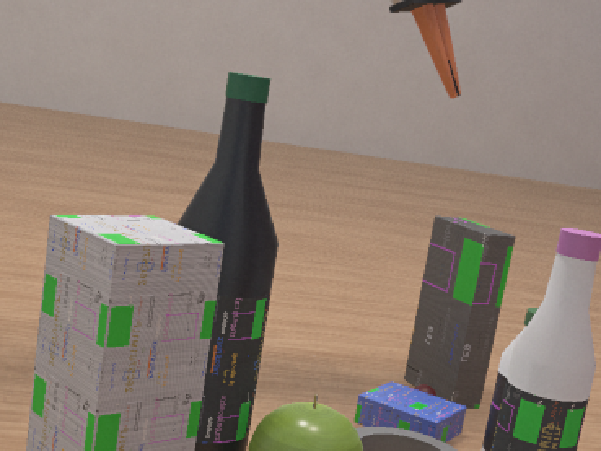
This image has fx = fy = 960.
The box @ column 458, row 308 sits 966 millimeters from the camera.
From the look of it, point column 266, row 398 is 916 millimeters from the camera.
Straight-line distance, point column 440, row 424 to the box @ column 458, row 308: 154 millimeters.
The depth of point column 385, row 419 is 869 millimeters.
With point column 440, row 424 set to zero depth, point column 429, row 279 sits at 164 millimeters.
Point column 201, row 272 and point column 254, row 375 differ in depth, and the closer of them is point column 201, row 272.
From the look of it, point column 417, row 324 is 1025 millimeters from the camera.
